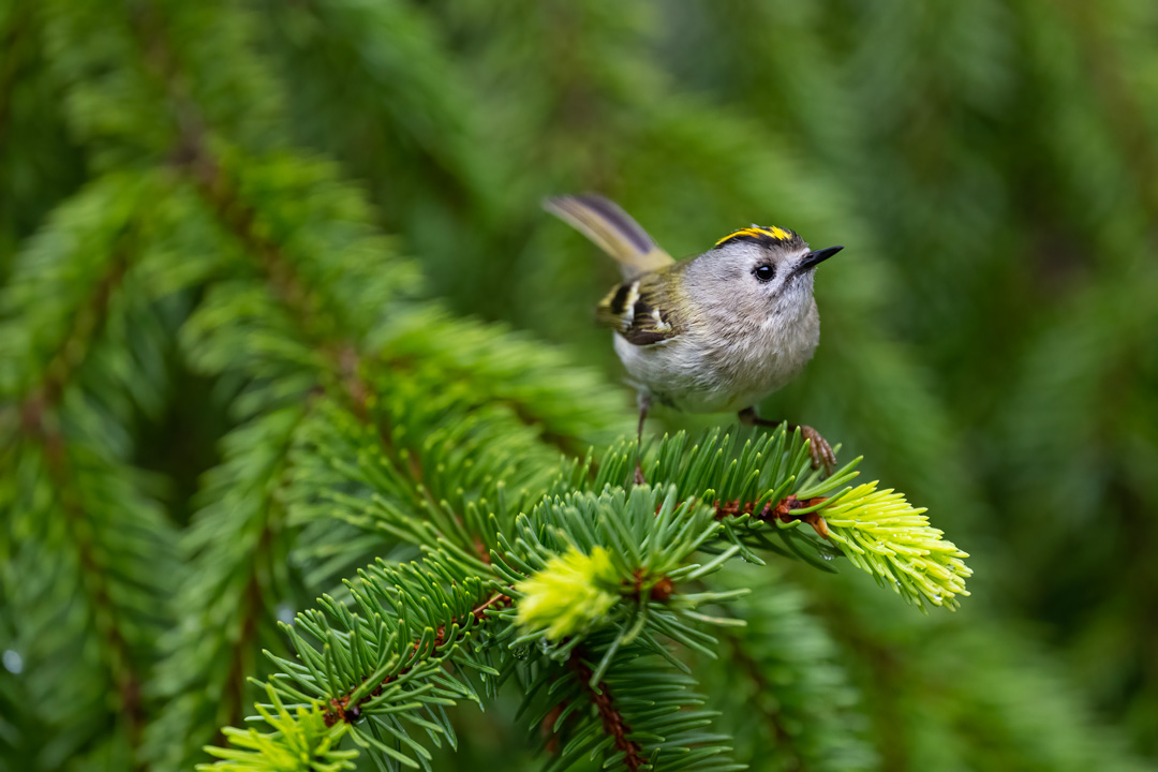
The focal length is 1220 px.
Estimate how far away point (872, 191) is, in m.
0.346
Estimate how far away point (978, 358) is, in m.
0.352
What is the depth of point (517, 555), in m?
0.170
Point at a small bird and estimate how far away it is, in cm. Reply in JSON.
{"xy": [708, 315], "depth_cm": 23.7}
